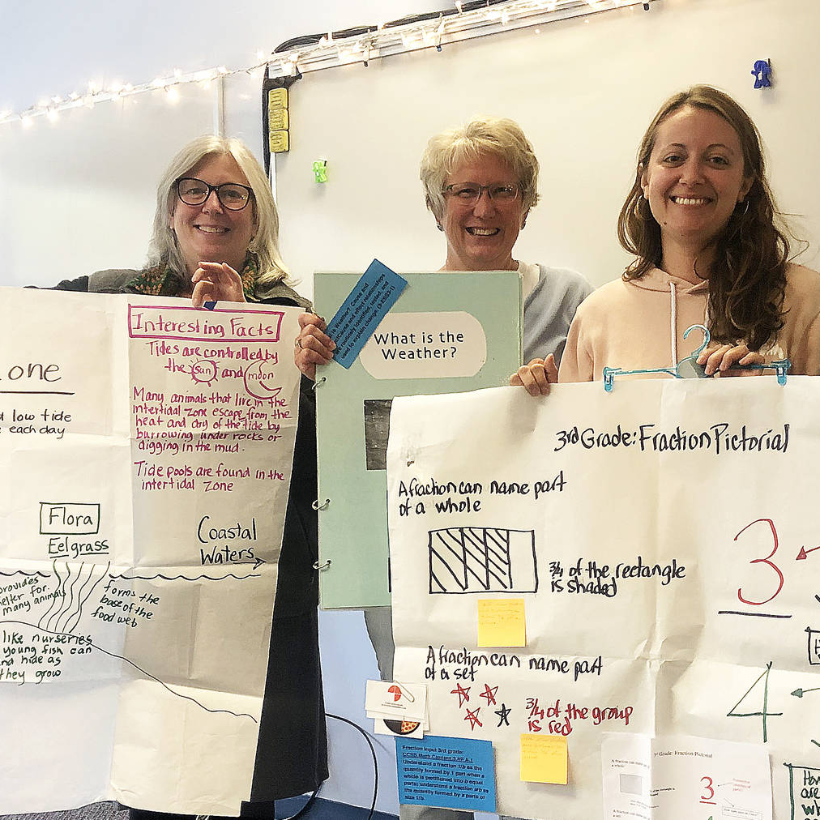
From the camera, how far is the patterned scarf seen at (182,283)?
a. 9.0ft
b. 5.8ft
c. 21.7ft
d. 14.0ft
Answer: b
